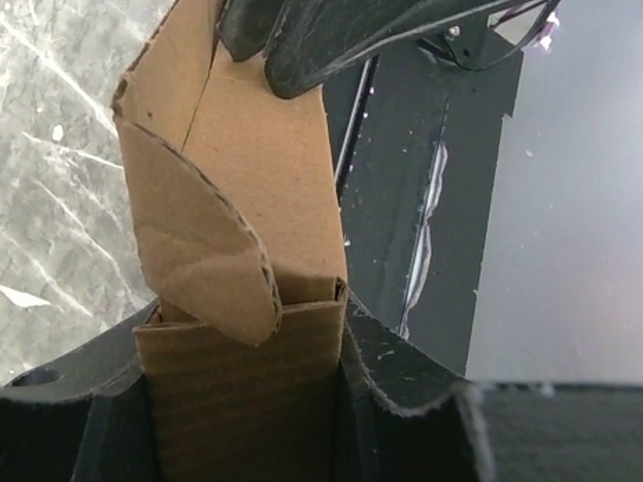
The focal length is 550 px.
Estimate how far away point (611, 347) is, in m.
0.417
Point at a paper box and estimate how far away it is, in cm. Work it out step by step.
Location: (228, 161)
Endpoints: (138, 246), (340, 227)
Size in pixels = sqrt((340 - 138)**2 + (246 - 227)**2) = 203 px
True size ~ 3.4 cm
Depth = focal length * true size / size in pixels = 550 * 3.4 / 203 = 9.2 cm
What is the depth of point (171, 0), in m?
0.333
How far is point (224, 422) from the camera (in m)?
0.087
